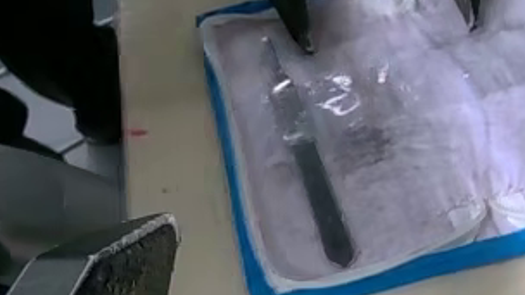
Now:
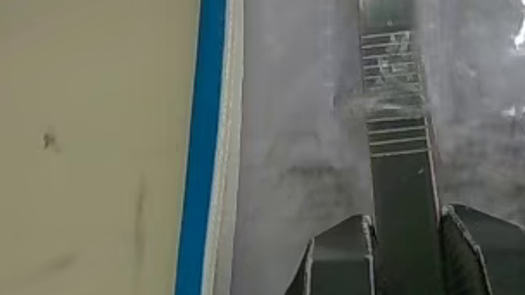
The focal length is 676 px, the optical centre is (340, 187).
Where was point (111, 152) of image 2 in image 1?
[194, 182]
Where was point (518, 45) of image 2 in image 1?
[350, 104]
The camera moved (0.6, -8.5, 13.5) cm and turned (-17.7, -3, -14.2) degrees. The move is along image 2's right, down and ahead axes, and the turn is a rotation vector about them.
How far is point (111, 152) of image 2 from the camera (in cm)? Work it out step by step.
In image 1: (194, 182)
Lens distortion: small
Corrected for the turn = (194, 182) rotated by (17.7, 3, 14.2) degrees = (256, -65)
Shift in y = -65 - 152 = -217 px
Pixels from centre = -65 - 187 = -252 px
Depth = (focal length * move down - pixels from centre * move ahead) / shift = (676 * (-8.5) - (-252) * 13.5) / (-217) = (-5746 - (-3402)) / (-217) = -2344 / (-217) = 10.8 cm
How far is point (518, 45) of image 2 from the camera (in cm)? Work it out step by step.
In image 1: (350, 104)
Lens distortion: small
Corrected for the turn = (350, 104) rotated by (17.7, 3, 14.2) degrees = (437, -112)
Shift in y = -112 - 45 = -157 px
Pixels from centre = -112 - 187 = -299 px
Depth = (focal length * move down - pixels from centre * move ahead) / shift = (676 * (-8.5) - (-299) * 13.5) / (-157) = (-5746 - (-4036.5)) / (-157) = -1709.5 / (-157) = 10.9 cm
